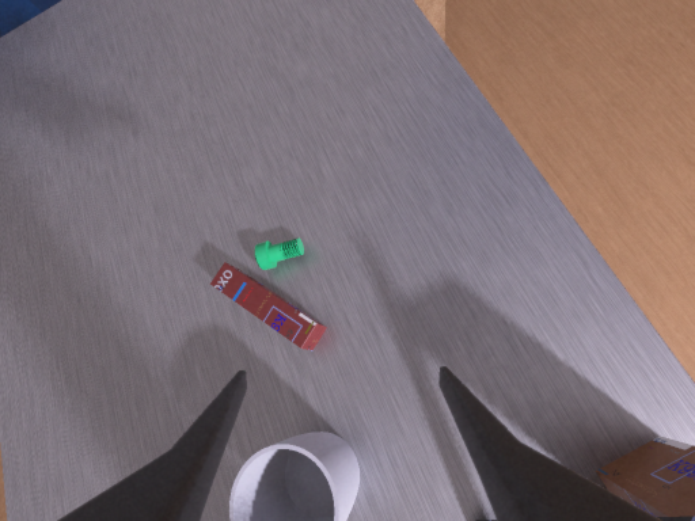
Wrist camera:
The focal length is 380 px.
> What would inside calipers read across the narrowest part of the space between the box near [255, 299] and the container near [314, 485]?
0.076 m.
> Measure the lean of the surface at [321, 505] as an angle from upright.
90 deg.
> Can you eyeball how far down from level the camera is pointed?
69 deg.
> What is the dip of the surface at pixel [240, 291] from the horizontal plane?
0 deg.
